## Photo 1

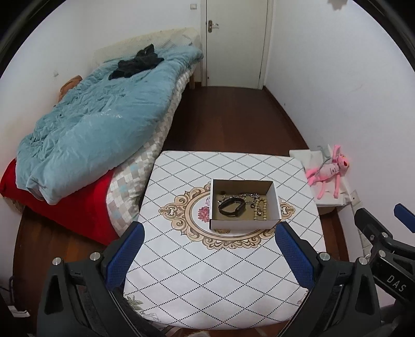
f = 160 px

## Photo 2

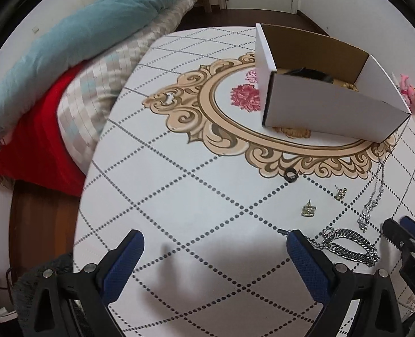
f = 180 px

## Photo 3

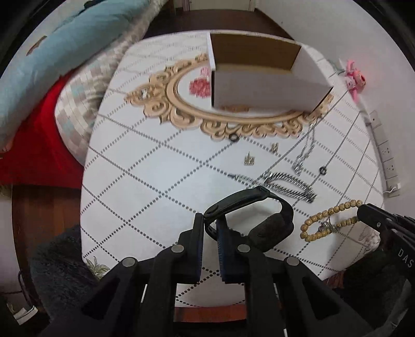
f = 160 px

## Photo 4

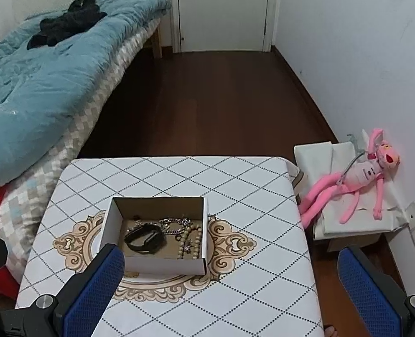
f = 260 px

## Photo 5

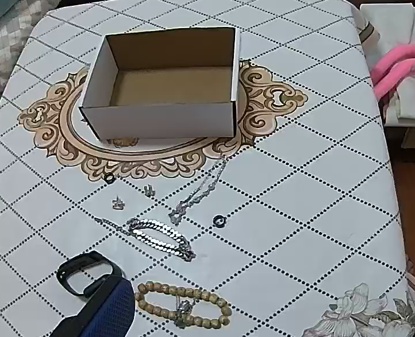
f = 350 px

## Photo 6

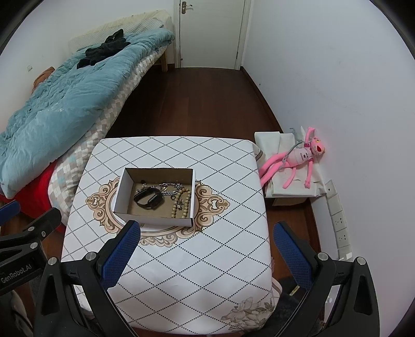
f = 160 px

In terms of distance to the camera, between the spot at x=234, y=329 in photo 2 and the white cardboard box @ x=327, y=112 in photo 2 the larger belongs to the white cardboard box @ x=327, y=112 in photo 2.
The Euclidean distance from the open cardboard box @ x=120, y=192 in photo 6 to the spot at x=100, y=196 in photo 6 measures 113 millimeters.
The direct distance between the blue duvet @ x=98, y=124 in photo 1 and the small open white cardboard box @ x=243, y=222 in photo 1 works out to 543 millimeters.
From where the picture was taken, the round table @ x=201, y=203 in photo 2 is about 147 millimeters away.
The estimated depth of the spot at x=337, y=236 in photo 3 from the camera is 177 millimeters.
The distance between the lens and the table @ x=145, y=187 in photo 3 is 201 millimeters.
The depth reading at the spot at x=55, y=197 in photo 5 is 403 millimeters.
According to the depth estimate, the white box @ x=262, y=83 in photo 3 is 182 millimeters from the camera.
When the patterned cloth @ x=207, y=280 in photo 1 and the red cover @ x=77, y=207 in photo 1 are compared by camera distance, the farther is the red cover.
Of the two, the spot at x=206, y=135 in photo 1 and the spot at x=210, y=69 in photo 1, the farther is the spot at x=210, y=69 in photo 1.
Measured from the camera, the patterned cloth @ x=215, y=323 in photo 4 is 349 millimeters away.
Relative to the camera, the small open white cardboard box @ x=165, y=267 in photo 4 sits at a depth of 385 millimeters.
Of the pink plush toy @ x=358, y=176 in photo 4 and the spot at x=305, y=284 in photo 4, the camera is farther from the pink plush toy @ x=358, y=176 in photo 4.
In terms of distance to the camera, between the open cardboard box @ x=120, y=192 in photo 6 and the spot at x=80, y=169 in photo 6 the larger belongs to the spot at x=80, y=169 in photo 6.
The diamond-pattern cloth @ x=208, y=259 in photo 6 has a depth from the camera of 320 millimeters.
